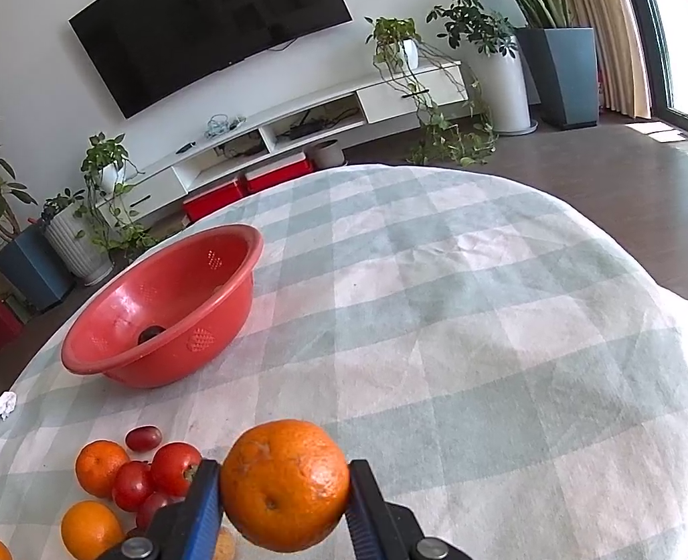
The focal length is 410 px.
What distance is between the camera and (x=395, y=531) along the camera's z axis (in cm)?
7.9

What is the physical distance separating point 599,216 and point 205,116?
199.5cm

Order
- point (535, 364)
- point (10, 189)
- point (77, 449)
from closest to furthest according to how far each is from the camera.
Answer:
1. point (535, 364)
2. point (77, 449)
3. point (10, 189)

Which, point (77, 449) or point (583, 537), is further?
point (77, 449)

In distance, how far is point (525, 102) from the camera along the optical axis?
6.093ft

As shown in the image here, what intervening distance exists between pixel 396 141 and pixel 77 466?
7.562ft

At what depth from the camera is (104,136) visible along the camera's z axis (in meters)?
1.994

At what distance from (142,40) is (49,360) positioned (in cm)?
211.9

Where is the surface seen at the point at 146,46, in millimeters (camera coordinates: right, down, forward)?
(-991, -1359, 1818)

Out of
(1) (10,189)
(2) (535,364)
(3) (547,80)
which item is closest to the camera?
(2) (535,364)

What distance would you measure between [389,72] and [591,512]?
6.532ft

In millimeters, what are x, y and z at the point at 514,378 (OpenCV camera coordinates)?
(94, 49, 204)

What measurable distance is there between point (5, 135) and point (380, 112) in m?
2.331

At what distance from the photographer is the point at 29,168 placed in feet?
6.713

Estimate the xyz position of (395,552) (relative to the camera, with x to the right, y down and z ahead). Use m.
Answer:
(0.013, 0.055, 0.071)

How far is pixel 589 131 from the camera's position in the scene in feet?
5.846

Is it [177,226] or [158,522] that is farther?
[177,226]

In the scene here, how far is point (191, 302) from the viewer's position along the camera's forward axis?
0.390 meters

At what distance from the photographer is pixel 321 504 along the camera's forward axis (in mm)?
92

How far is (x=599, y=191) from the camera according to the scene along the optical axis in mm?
1303

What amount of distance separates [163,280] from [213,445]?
0.723 feet

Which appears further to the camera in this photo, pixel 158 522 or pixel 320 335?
pixel 320 335

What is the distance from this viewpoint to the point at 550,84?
1.779 metres
